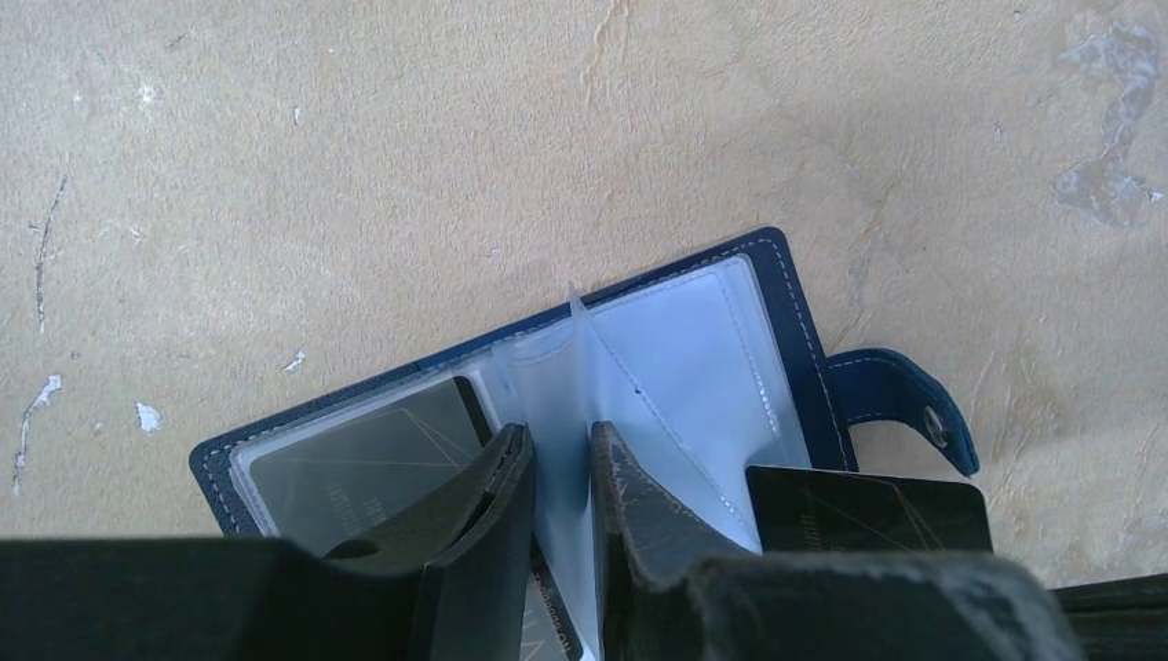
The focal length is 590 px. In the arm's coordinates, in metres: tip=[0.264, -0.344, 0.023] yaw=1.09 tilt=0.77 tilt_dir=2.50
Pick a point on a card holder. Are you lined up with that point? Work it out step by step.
Card holder: pixel (679, 354)
Going straight down, the gripper lands at: (561, 436)
Offset right in the picture ≈ 0.030 m
Offset up in the picture ≈ 0.020 m
Picture right, in the arm's axes = (cos(yaw), sin(yaw)) = (cos(1.09), sin(1.09)) = (0.462, 0.887)
Picture up, in the arm's axes = (-sin(yaw), cos(yaw)) = (-0.887, 0.462)
Move = offset right × picture right + offset up × picture up = 0.030 × (0.462, 0.887) + 0.020 × (-0.887, 0.462) = (-0.004, 0.036) m
Target = tip + move = (0.264, -0.344) + (-0.004, 0.036) = (0.260, -0.308) m
Length of the move = √((-0.004)² + 0.036²) = 0.036 m
Lined up (within 0.02 m)? 0.036 ≥ 0.02, so no
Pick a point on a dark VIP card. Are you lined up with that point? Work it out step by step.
Dark VIP card: pixel (825, 510)
Going straight down, the gripper lands at: (561, 436)
Offset right in the picture ≈ 0.060 m
Offset up in the picture ≈ -0.015 m
Picture right, in the arm's axes = (cos(yaw), sin(yaw)) = (cos(1.09), sin(1.09)) = (0.462, 0.887)
Picture up, in the arm's axes = (-sin(yaw), cos(yaw)) = (-0.887, 0.462)
Move = offset right × picture right + offset up × picture up = 0.060 × (0.462, 0.887) + (-0.015) × (-0.887, 0.462) = (0.041, 0.046) m
Target = tip + move = (0.264, -0.344) + (0.041, 0.046) = (0.305, -0.298) m
Length of the move = √(0.041² + 0.046²) = 0.062 m
Lined up (within 0.02 m)? 0.062 ≥ 0.02, so no
